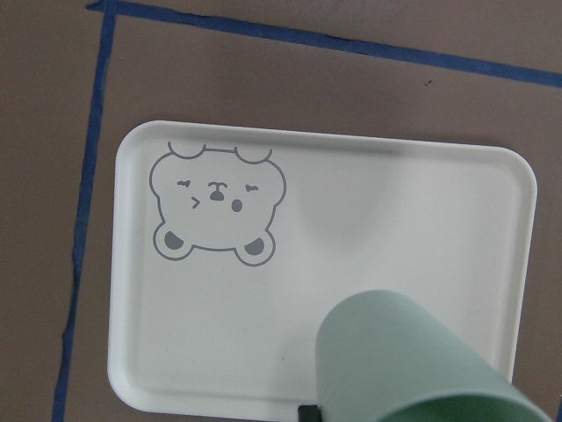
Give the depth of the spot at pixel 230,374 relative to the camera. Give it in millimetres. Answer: Roughly 321 millimetres from the viewpoint.
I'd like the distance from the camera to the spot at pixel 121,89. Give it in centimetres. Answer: Maybe 30 centimetres.
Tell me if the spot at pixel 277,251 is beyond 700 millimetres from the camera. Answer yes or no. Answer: No.
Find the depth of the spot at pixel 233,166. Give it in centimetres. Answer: It's roughly 31 centimetres from the lens.
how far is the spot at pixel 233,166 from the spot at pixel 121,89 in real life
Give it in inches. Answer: Roughly 4 inches.
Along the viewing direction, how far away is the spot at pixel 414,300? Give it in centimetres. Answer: 32 centimetres or so.
